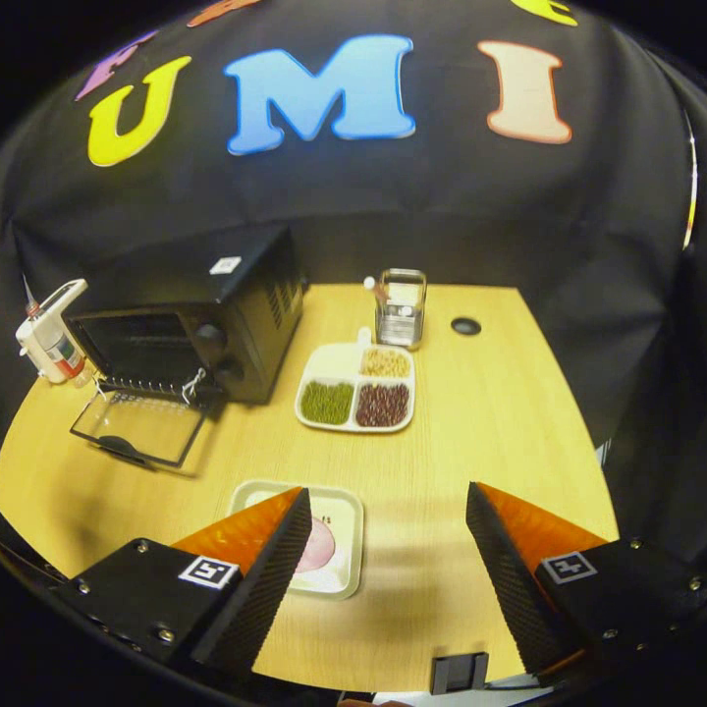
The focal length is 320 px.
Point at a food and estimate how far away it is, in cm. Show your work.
Location: (327, 399)
Opposite edges: (300, 400), (351, 404)
Size in the image = √((351 − 300)² + (404 − 400)²) = 51 px
Actual size ≈ 7.2 cm
Distance from the camera = focal length × actual size / size in the image = 320 × 7.2 / 51 = 45.2 cm
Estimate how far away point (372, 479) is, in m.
0.340
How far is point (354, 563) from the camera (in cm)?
25.7
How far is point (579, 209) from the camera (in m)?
0.463
